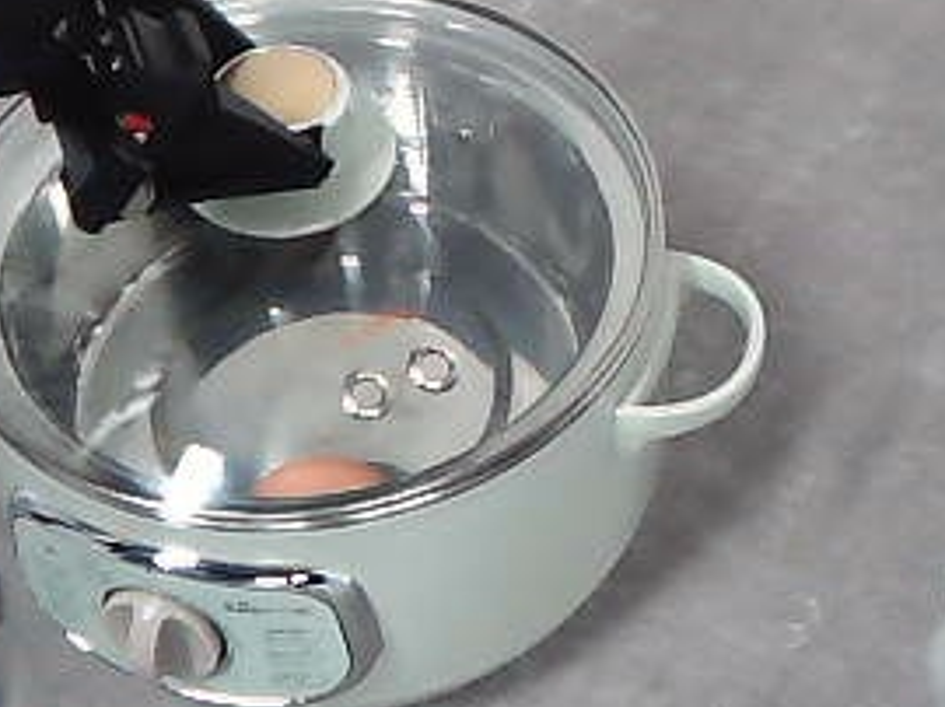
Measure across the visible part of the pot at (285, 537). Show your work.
Actual size ≈ 23.2 cm
Edges: (5, 505), (655, 184)
Size in the image = √((655 - 5)² + (505 - 184)²) = 725 px
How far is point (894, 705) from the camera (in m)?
0.552
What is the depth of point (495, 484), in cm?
45.9
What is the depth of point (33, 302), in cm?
55.5
